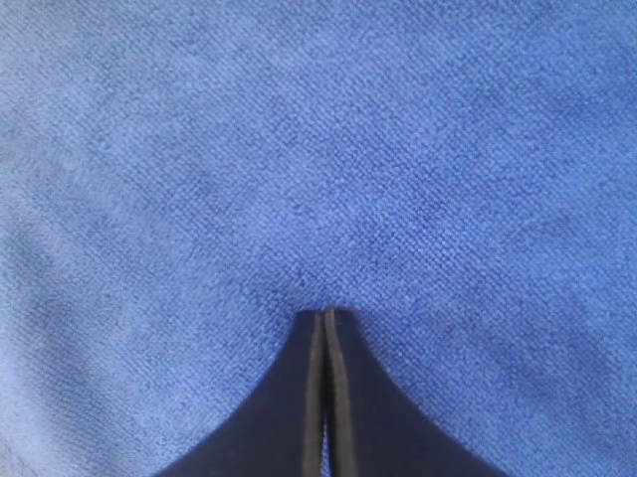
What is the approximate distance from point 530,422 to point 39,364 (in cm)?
11.9

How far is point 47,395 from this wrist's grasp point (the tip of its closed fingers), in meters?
0.070

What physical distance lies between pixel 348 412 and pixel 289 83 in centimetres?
6.8

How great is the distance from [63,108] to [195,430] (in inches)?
3.20

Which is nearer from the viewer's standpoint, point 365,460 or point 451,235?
point 365,460

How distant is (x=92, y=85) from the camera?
0.109 meters

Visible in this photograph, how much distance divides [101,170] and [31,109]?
0.066ft

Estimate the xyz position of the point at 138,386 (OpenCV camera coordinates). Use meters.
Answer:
(-0.044, 0.042, 0.121)

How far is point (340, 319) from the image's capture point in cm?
10.9

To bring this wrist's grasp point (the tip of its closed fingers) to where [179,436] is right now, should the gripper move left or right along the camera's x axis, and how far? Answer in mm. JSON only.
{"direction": "left", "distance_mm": 35}

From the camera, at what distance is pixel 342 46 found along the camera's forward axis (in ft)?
0.344

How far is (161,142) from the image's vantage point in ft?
0.362

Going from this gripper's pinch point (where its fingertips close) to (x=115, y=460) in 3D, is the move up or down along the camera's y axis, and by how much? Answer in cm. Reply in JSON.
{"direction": "down", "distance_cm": 3.0}

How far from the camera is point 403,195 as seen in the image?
0.109m

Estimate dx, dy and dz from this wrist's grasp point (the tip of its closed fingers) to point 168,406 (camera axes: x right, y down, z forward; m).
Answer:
(-0.038, 0.015, 0.002)

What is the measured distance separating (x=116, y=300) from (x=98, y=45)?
0.058 m

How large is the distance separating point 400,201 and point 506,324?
0.038 meters

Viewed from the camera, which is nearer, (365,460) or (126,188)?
(365,460)

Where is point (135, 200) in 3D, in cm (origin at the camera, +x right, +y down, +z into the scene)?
(-4.1, -0.4, 11.3)

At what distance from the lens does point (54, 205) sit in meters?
0.115

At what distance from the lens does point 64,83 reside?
0.361ft

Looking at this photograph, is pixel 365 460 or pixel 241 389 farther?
pixel 241 389

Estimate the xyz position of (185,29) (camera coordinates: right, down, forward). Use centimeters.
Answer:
(-2.8, -4.0, 10.6)

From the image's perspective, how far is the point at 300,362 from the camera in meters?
0.090

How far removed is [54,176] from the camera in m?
0.114
